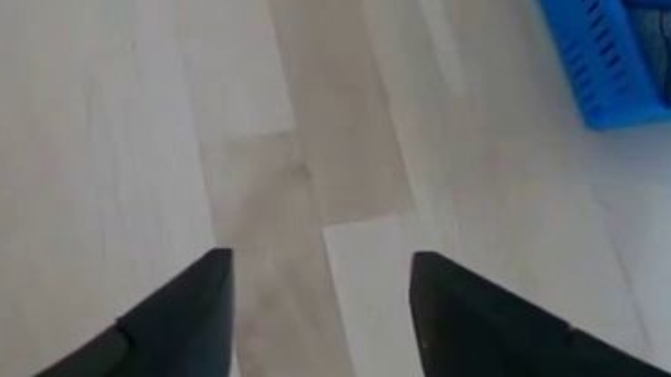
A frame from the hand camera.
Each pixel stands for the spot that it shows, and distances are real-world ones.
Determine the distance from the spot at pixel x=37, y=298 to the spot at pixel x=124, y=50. Somewhere around 11.7 centimeters.
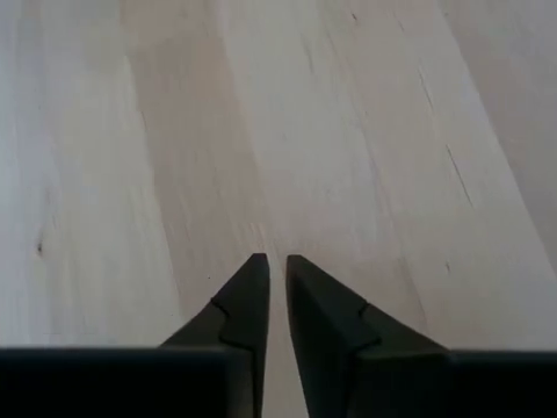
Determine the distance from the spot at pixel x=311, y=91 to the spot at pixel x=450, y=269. Somewhere around 9.1 centimeters.
